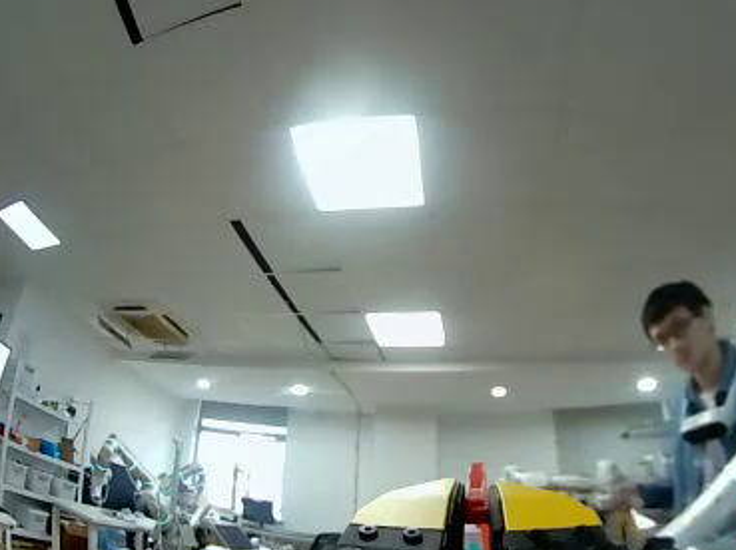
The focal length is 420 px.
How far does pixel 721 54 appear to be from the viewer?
1.088m

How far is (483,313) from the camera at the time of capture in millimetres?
3170

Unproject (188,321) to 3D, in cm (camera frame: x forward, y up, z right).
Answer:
(380.9, -41.0, -175.7)

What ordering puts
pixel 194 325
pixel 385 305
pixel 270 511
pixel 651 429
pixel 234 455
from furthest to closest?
pixel 234 455
pixel 270 511
pixel 194 325
pixel 385 305
pixel 651 429

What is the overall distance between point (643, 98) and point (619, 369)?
3.258 m

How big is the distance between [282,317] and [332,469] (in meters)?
2.755

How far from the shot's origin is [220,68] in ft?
5.308

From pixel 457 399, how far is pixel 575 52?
4.148 metres

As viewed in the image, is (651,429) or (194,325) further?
(194,325)

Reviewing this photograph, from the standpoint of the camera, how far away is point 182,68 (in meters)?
1.613

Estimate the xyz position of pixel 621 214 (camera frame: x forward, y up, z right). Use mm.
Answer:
(2037, 365, 1388)

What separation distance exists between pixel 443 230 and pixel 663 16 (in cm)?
162.7

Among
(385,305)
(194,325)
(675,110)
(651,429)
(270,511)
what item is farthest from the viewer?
(270,511)

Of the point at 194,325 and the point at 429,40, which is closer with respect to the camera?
the point at 429,40

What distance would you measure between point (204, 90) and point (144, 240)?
144.1 centimetres

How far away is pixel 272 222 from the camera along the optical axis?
249.1cm

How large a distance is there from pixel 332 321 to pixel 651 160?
266.7cm

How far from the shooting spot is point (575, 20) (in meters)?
1.220

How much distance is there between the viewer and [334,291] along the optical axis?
312.3 cm

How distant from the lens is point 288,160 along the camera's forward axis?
6.788ft

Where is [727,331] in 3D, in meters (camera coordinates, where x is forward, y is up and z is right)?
(3.001, -0.529, 3.451)

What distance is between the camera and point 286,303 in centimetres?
334.3
